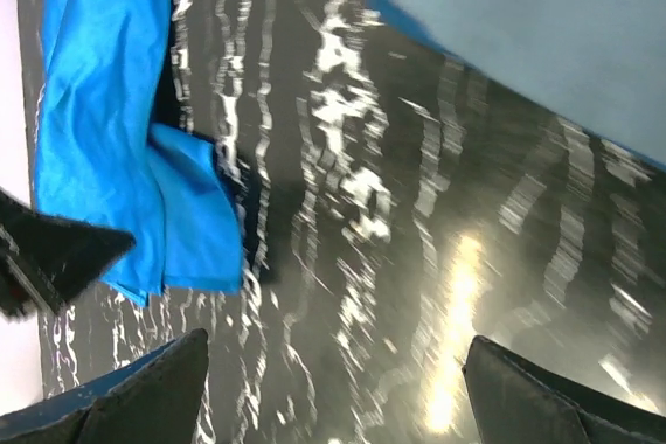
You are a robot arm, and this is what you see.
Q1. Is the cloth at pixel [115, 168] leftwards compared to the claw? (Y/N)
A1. Y

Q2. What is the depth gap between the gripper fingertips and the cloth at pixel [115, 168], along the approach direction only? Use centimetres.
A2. 27.7 centimetres

